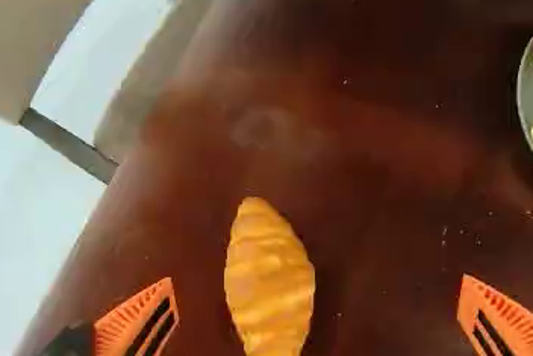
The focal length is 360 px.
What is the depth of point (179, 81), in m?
0.354
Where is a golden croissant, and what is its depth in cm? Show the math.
Position in the image: (270, 277)
Opposite edges: (226, 292), (314, 292)
Size in pixels = 314 - 226 = 88 px
Actual size ~ 6.5 cm
Distance = focal length * actual size / size in pixels = 360 * 6.5 / 88 = 26.6 cm
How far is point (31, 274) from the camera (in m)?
1.042
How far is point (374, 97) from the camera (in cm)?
34.7
